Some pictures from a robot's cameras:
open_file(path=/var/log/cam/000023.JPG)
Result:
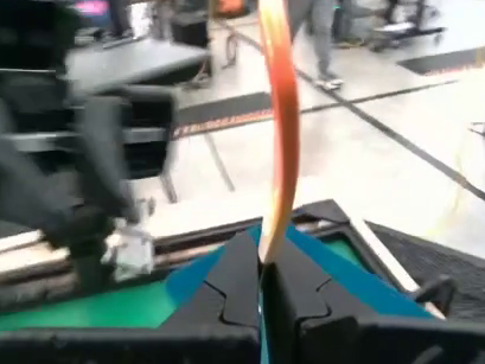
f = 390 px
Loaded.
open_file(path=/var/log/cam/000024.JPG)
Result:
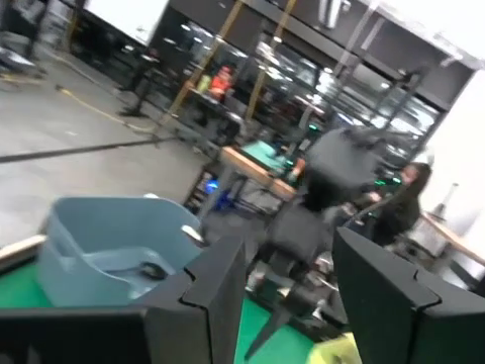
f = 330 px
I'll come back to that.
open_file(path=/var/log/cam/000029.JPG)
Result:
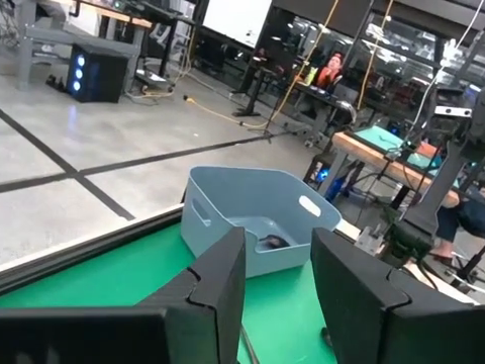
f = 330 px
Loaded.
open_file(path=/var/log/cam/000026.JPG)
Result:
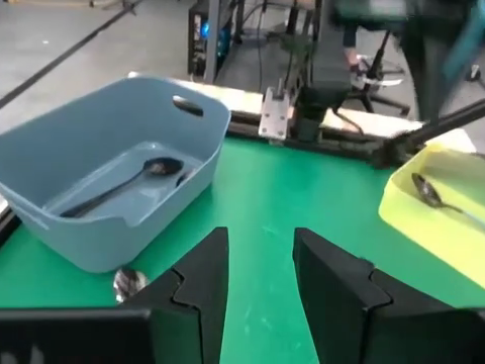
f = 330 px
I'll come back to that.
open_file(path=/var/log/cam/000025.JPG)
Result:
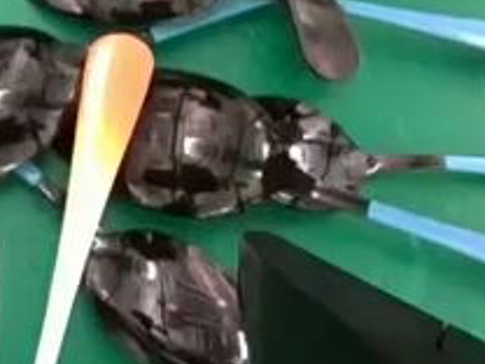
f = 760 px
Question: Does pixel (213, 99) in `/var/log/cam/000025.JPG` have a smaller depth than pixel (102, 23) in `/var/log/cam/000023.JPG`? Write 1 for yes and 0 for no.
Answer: 1

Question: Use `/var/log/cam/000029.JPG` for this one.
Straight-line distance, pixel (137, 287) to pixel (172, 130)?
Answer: 297.2 centimeters

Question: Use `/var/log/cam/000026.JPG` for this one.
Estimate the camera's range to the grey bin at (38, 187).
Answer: 40.0 centimeters

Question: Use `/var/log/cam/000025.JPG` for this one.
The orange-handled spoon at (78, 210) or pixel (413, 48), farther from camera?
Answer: pixel (413, 48)

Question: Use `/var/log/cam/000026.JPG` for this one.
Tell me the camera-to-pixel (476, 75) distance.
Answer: 300.8 centimeters

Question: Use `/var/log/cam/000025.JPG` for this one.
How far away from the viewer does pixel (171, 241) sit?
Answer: 19.9 centimeters

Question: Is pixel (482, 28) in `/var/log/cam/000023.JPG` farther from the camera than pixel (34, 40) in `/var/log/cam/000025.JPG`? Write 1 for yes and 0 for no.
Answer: 1

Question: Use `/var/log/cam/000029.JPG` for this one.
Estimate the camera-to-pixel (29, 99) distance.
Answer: 271.6 centimeters

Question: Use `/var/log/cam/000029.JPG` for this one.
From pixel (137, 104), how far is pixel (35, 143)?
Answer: 150.5 centimeters

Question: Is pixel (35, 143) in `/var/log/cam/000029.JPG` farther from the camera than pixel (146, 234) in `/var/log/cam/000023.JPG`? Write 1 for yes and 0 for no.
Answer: 1

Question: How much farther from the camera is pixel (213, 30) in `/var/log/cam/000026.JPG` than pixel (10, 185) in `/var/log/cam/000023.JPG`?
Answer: 158.3 centimeters

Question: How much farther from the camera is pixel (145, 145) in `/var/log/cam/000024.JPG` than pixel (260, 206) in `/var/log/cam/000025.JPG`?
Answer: 349.4 centimeters

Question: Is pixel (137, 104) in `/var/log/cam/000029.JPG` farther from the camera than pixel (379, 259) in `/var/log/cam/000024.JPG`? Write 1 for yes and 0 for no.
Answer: 1

